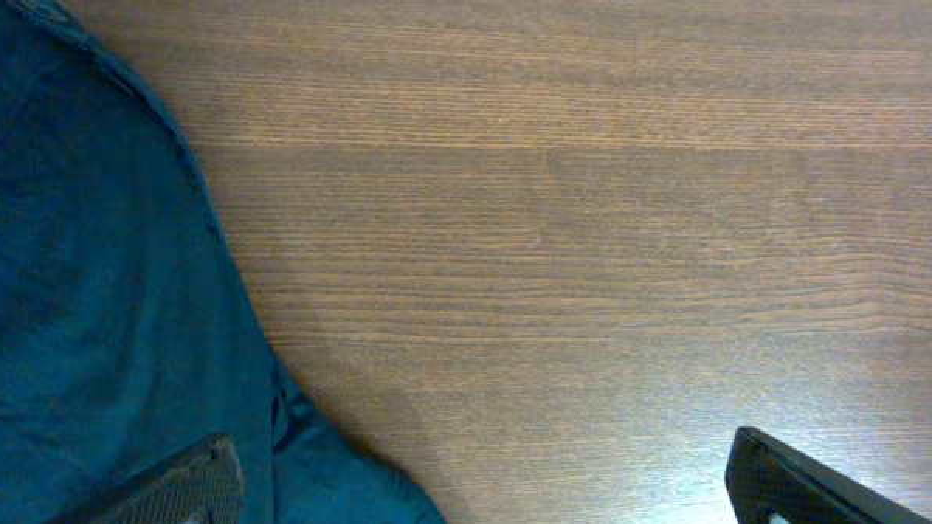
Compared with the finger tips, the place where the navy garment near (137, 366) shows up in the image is higher.
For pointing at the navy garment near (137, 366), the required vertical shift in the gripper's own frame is down.
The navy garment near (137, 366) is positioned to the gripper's left.
